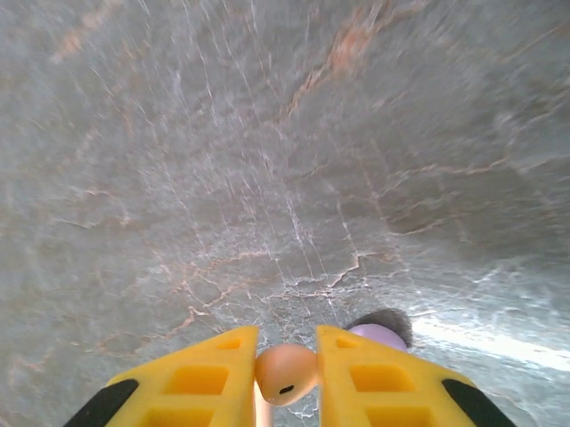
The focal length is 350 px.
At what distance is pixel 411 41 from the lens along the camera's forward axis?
0.338ft

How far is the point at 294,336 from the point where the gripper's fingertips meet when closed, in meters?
0.066

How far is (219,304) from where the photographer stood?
0.178 meters

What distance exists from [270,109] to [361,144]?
0.039 m

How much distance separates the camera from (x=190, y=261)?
0.182 m

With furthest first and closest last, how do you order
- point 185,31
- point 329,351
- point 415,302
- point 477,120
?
1. point 185,31
2. point 415,302
3. point 477,120
4. point 329,351

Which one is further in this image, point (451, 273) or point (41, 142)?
point (41, 142)

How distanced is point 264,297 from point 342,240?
5.1 cm

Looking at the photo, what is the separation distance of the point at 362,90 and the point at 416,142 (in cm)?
2.5

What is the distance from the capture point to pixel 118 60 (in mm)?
173

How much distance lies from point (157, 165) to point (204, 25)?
71mm

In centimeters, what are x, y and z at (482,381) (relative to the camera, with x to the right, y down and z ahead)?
(6.5, 5.8, 11.6)

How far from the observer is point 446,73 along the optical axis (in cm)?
10.0

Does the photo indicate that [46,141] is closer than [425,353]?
No

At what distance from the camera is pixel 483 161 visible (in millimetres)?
101

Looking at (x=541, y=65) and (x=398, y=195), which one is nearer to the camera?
(x=541, y=65)

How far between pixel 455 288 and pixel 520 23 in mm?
78

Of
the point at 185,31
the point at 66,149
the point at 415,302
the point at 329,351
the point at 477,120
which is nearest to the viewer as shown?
the point at 329,351

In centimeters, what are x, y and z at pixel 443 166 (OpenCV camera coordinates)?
(4.8, -1.4, 10.7)

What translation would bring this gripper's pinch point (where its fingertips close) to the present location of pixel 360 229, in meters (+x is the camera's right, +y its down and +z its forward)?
(0.026, -0.028, 0.033)

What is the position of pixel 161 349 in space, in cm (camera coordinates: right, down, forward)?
(-8.0, 8.7, 21.7)

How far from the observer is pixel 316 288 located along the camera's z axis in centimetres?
14.3

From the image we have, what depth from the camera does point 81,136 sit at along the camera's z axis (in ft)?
0.680

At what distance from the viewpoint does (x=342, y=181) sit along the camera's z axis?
0.413 ft

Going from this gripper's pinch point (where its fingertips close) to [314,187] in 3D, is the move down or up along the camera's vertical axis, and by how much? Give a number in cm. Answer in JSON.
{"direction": "up", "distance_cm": 4.4}

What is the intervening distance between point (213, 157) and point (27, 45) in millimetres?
162

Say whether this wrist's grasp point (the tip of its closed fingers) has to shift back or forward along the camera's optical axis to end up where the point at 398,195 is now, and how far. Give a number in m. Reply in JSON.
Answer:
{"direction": "forward", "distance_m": 0.023}
